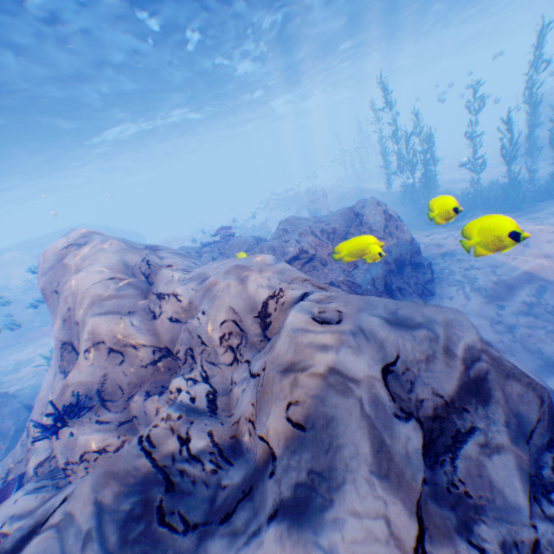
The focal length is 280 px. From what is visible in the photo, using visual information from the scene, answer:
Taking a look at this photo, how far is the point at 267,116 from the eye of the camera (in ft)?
141

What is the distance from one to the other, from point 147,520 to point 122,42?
17.6 metres

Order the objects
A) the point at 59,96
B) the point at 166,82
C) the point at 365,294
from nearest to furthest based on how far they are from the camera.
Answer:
the point at 365,294, the point at 59,96, the point at 166,82

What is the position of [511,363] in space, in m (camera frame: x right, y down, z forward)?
(2.36, 0.88, 2.79)

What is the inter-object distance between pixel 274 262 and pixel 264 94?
32029 mm

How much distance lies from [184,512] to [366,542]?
58.6 inches

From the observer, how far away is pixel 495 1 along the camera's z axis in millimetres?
25203

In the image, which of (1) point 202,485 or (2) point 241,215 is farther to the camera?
(2) point 241,215

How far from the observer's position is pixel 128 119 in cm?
2314

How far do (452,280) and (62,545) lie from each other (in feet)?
32.5

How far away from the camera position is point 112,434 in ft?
13.3

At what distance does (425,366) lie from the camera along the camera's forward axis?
2564 millimetres

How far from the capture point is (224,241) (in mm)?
12812

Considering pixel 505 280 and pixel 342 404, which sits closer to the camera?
pixel 342 404

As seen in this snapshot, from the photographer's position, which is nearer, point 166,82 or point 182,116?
point 166,82

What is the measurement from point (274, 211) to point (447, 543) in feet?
115

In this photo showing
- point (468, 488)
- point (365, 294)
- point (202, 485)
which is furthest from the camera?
point (365, 294)

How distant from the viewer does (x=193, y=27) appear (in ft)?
43.9

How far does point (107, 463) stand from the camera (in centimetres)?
239

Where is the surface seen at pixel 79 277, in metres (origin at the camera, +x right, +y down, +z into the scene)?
(-3.93, 0.01, 5.50)

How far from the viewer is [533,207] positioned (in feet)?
44.1

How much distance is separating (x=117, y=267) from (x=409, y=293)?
7644 millimetres

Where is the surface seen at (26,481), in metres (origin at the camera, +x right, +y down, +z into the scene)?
(-4.51, 3.69, 4.99)
